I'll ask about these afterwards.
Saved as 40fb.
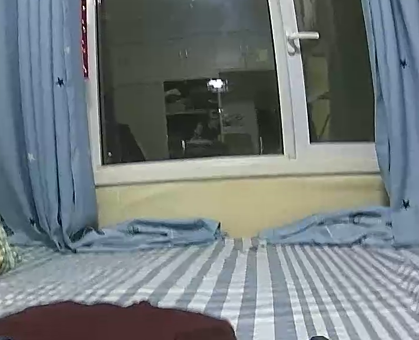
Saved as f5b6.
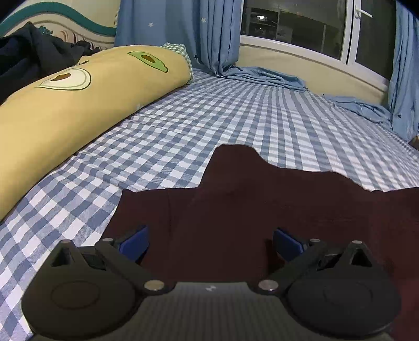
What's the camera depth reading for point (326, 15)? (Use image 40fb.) 1.81 m
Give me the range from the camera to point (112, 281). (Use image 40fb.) 1.02 m
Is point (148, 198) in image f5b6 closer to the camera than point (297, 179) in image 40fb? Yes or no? Yes
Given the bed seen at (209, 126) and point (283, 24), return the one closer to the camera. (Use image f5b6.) The bed seen at (209, 126)
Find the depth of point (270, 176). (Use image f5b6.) 0.24 m
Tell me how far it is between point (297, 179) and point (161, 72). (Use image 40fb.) 0.74 m
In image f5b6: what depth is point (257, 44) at 1.04 m
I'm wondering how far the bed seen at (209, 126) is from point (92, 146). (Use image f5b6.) 0.24 m
